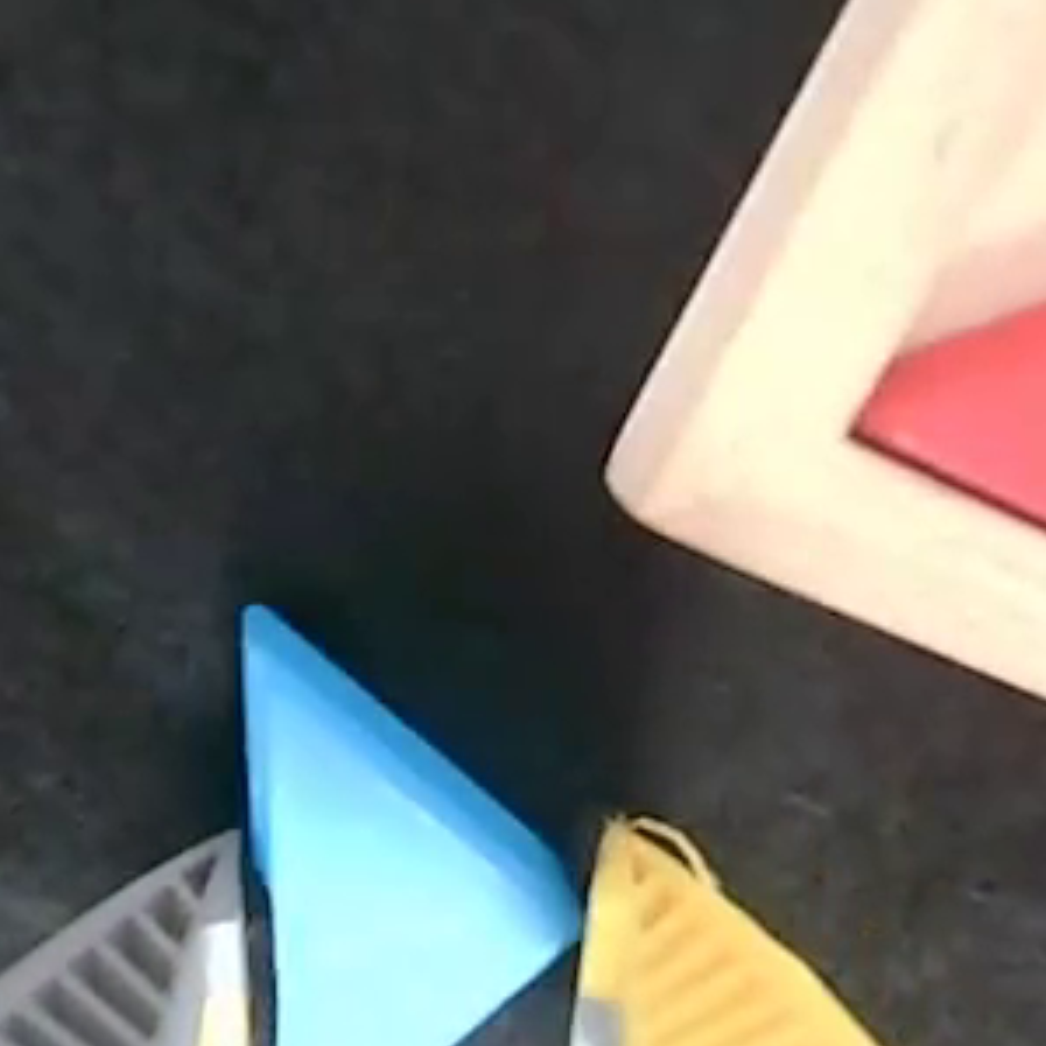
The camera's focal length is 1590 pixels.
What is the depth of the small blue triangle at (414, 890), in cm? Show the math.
Physical size ≈ 2.1 cm
Edge pixels: (270, 897), (567, 883)
Size in the image = √((567 - 270)² + (897 - 883)²) = 297 px
Distance = focal length × physical size / size in the image = 1590 × 2.1 / 297 = 11.2 cm
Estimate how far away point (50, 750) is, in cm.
10.7
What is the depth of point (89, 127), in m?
0.090
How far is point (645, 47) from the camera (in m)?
0.091
